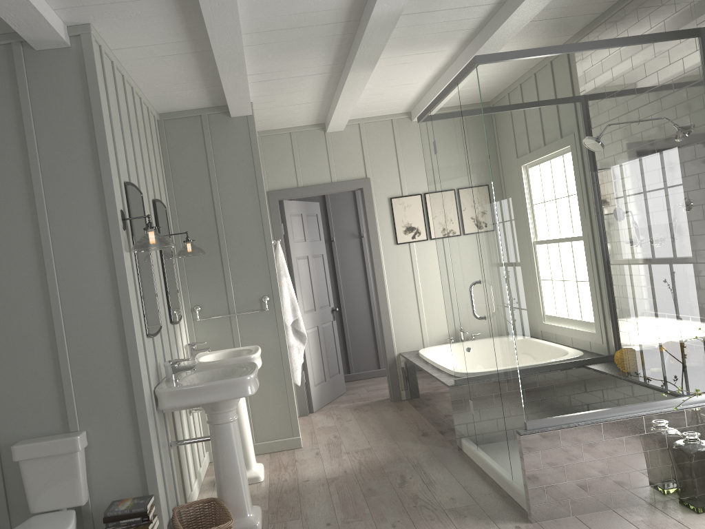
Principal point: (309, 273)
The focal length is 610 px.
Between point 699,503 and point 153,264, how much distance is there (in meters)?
3.15

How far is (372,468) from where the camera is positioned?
13.7 feet

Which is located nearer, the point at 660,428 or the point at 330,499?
the point at 660,428

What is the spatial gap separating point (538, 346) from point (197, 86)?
2.81 metres

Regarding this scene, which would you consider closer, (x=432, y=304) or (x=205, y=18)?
(x=205, y=18)

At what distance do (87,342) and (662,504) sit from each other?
2994mm

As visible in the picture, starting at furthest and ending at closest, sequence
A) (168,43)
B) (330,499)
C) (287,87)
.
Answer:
1. (287,87)
2. (330,499)
3. (168,43)

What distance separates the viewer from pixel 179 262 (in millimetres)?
4804

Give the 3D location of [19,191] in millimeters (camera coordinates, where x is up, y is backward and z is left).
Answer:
(408, -3020, 1440)

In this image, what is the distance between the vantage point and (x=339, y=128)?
5.78 meters

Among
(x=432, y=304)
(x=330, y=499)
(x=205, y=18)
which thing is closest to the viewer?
(x=205, y=18)

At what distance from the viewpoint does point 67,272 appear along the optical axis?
3.04m

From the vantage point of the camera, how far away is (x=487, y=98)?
3.06 m

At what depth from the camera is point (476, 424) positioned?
12.9 ft

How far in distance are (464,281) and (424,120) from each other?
3.80ft

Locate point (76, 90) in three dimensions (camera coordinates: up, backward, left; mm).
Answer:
(914, -3034, 1162)

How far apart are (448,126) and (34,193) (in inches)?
91.7

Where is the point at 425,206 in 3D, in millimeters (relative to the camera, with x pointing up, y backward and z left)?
(664, -5963, -1130)

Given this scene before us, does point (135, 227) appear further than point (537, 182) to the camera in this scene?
Yes

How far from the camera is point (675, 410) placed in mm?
3090

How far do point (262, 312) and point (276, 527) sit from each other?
1818 millimetres

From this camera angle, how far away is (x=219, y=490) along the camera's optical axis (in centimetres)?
344

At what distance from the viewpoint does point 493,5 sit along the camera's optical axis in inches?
139
